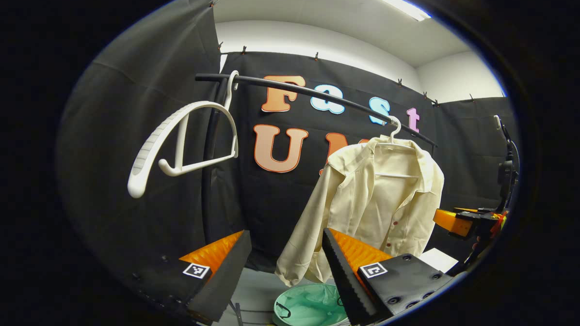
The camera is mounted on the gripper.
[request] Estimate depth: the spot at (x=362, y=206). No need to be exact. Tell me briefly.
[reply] It's roughly 0.40 m from the lens.
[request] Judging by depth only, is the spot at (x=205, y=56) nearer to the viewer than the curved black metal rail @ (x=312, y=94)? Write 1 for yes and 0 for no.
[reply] 0
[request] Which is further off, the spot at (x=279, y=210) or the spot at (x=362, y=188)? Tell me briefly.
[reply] The spot at (x=279, y=210) is more distant.
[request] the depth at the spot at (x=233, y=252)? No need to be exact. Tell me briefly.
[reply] Maybe 0.10 m.
